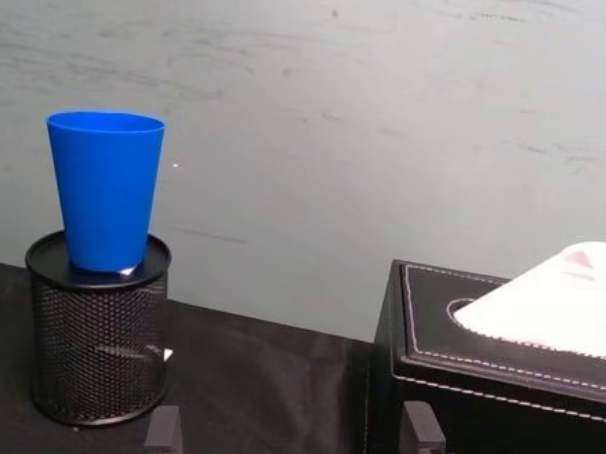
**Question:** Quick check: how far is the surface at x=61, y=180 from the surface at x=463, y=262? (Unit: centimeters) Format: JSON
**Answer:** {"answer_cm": 53}

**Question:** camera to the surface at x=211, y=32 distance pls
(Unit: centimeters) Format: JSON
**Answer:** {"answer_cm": 65}

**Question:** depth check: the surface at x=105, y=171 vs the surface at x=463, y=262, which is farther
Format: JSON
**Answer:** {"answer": "surface at x=463, y=262"}

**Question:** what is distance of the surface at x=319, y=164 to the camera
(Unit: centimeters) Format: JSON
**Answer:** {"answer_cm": 68}

